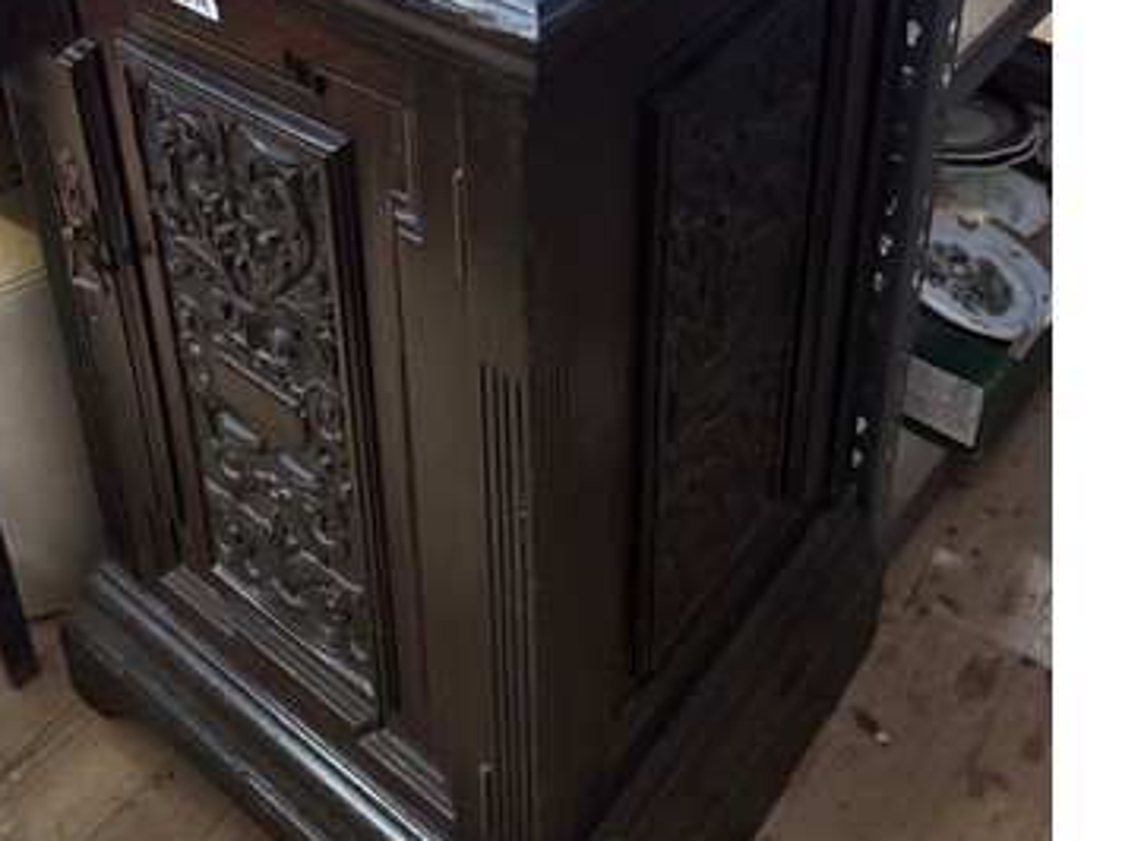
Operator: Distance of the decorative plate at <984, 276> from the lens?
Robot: The camera is 2590 mm from the decorative plate at <984, 276>.
